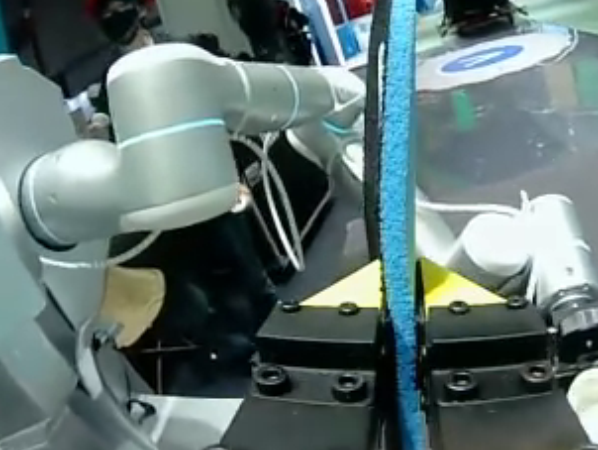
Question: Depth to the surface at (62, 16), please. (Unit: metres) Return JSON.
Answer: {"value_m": 6.05}

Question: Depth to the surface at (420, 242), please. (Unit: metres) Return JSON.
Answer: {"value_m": 0.62}

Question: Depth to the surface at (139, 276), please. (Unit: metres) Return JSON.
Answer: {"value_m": 2.21}

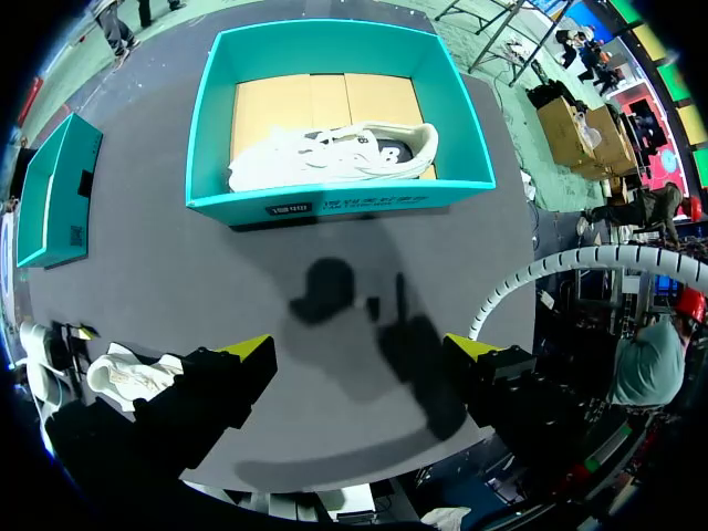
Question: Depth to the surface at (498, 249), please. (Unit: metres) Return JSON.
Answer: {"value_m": 0.43}

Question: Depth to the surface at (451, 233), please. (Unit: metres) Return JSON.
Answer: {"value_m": 0.40}

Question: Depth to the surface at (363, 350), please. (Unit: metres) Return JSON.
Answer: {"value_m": 0.36}

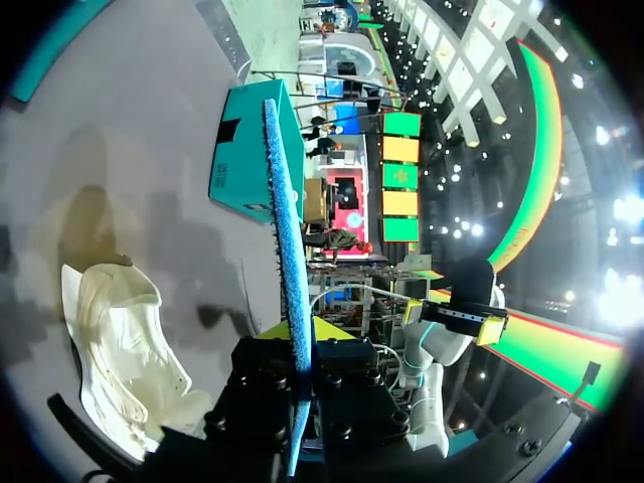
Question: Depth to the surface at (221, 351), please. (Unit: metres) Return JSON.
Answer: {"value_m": 0.41}

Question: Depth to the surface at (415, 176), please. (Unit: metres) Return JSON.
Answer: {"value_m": 6.77}

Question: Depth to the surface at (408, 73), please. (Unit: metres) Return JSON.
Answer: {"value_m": 5.71}

